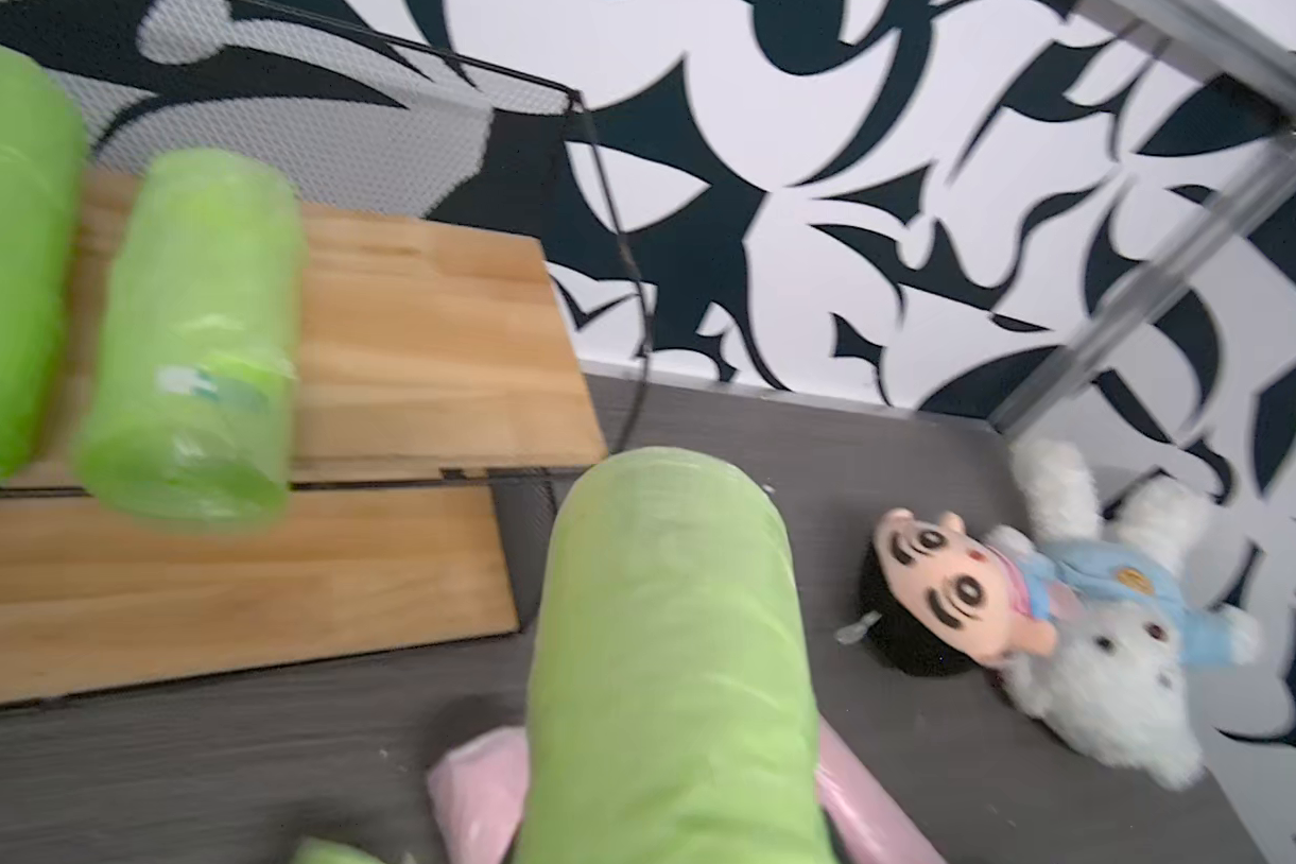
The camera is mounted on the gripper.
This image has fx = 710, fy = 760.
To nest the labelled pink roll near <483, 775> onto the outermost green roll near <192, 412>, which horizontal direction must the labelled pink roll near <483, 775> move as the camera sees it: right or left? Answer in JSON.
Answer: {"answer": "left"}
Hit the outermost green roll near <192, 412> sideways toward the nearest side edge of the frame. Which way is that, left or right? Answer in JSON.
Answer: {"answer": "left"}
If an editor dragged the two together until they overlapped, respecting occlusion by depth, which of the outermost green roll near <192, 412> or the labelled pink roll near <483, 775> would stay fully visible? Answer in JSON.
Answer: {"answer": "the outermost green roll"}
